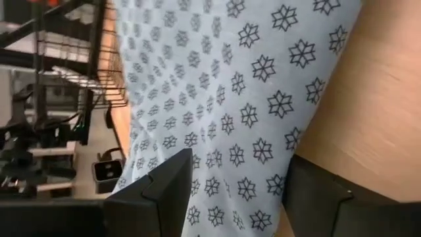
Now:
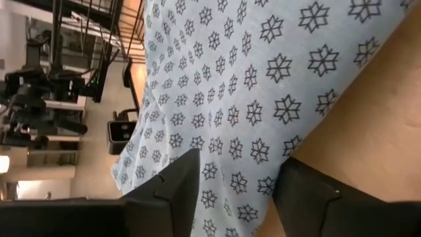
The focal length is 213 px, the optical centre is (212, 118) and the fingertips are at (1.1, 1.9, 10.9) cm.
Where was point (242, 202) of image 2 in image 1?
[253, 208]
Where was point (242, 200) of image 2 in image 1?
[253, 206]
